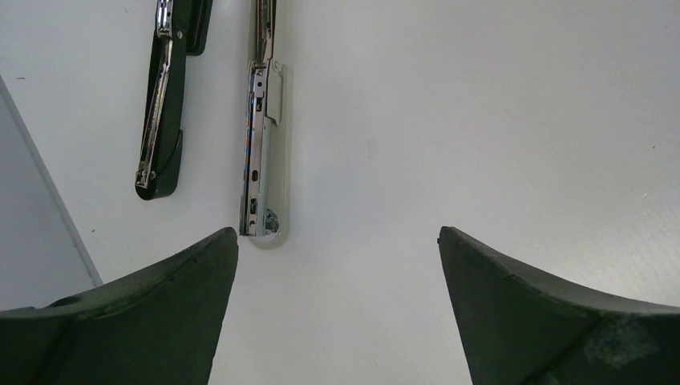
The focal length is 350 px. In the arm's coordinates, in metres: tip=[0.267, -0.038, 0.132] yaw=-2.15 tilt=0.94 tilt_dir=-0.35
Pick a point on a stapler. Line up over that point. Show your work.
Stapler: pixel (176, 30)
Spot straight below the gripper: (387, 220)
Gap right in the picture: about -0.169 m
Gap up in the picture: about 0.158 m
Picture right, in the arm's axes = (cos(yaw), sin(yaw)) = (cos(-2.15), sin(-2.15)) = (-0.547, -0.837)
Picture up, in the arm's axes = (-sin(yaw), cos(yaw)) = (0.837, -0.547)
Move = gap right * picture right + gap up * picture up = -0.169 * (-0.547, -0.837) + 0.158 * (0.837, -0.547) = (0.225, 0.055) m
New position = tip + move = (0.267, -0.038) + (0.225, 0.055) = (0.492, 0.017) m
Length of the move = sqrt(0.225^2 + 0.055^2) = 0.232 m
Lined up already (within 0.02 m)? 0.232 >= 0.02, so no
